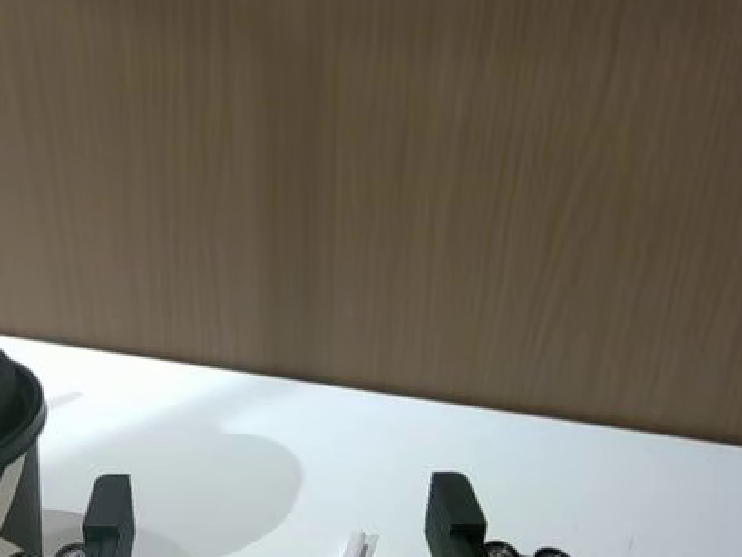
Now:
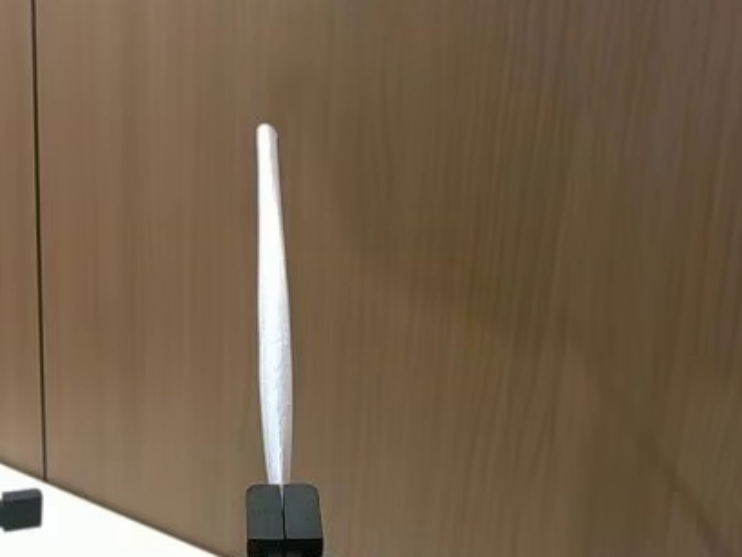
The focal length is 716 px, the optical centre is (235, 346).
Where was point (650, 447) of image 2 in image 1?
[315, 126]
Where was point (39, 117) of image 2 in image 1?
out of view
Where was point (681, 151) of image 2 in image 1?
out of view
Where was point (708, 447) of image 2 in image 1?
[361, 116]
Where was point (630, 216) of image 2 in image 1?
out of view
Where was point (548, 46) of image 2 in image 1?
out of view
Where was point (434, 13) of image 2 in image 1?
out of view
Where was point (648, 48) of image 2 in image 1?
out of view
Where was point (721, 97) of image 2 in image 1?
out of view
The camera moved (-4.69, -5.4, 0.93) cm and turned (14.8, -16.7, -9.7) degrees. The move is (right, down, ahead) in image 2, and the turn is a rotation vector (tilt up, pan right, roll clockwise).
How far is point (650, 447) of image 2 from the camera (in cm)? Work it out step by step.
Match in image 1: (315, 126)
Lens distortion: small
With the camera's turn undone = (315, 126) rotated by (-14.8, 16.7, 9.7) degrees = (554, 343)
Disparity in y = 343 - 447 = -104 px
Pixels from centre = 343 - 346 = -3 px
Depth = (focal length × move down - pixels from centre × move ahead) / disparity = (716 × (-5.4) - (-3) × 0.93) / (-104) = (-3866.4 - (-2.79)) / (-104) = -3863.61 / (-104) = 37.2 cm
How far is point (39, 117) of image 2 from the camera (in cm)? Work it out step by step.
Match in image 1: out of view, so can't triangulate
Estimated depth ≈ 58.9 cm
